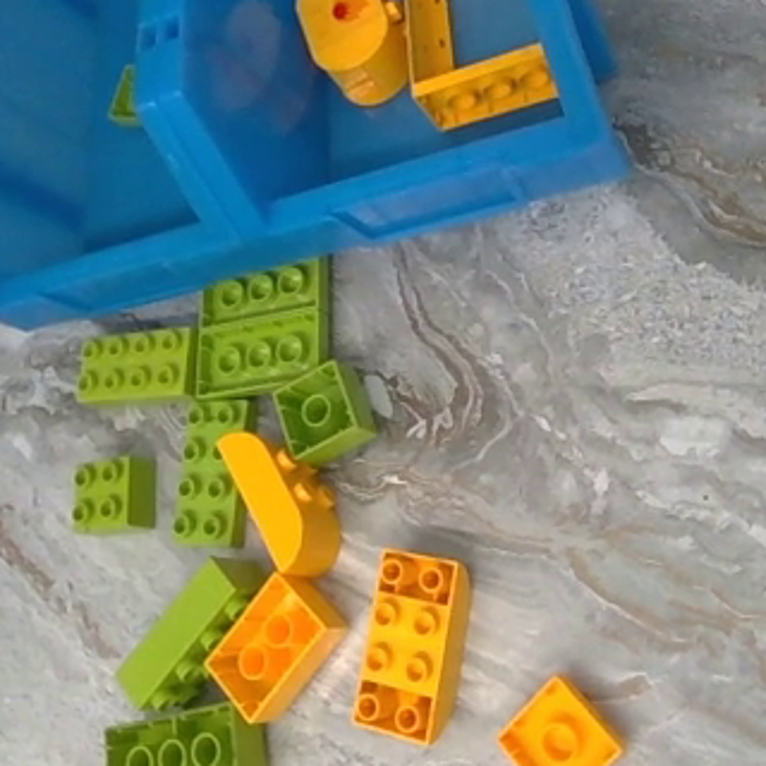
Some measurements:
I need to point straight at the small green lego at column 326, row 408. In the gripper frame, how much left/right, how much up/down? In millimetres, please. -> Left 31 mm and down 135 mm
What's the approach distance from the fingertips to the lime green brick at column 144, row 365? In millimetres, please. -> 309 mm
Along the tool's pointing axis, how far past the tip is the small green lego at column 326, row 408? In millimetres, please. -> 264 mm
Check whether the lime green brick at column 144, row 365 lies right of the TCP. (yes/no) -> No
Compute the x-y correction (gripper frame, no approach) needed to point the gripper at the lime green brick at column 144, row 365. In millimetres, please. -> Left 118 mm and down 140 mm
